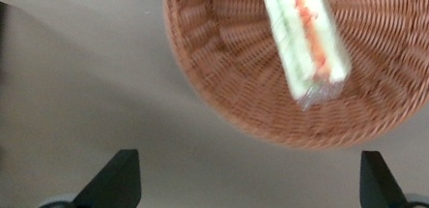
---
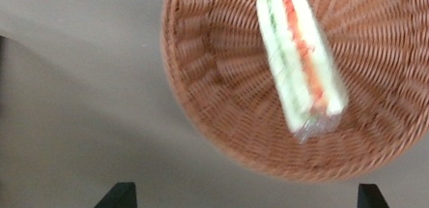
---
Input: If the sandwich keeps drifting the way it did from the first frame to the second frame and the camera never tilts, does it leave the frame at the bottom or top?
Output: bottom
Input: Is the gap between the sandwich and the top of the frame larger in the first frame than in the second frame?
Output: no
